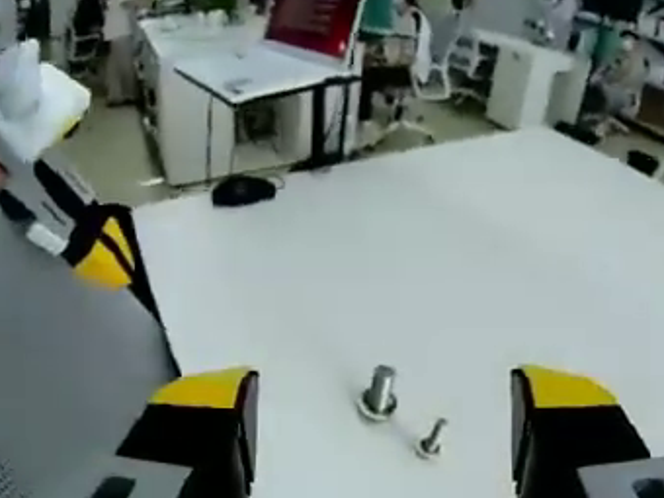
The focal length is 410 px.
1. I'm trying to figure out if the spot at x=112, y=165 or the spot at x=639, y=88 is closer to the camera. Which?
spot at x=112, y=165
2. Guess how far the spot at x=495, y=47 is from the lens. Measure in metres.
3.55
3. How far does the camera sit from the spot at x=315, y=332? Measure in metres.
0.46
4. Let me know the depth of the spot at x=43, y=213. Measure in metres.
0.25
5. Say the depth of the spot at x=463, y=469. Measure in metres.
0.33
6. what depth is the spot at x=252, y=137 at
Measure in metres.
2.79
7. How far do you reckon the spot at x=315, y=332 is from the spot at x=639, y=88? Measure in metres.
5.31
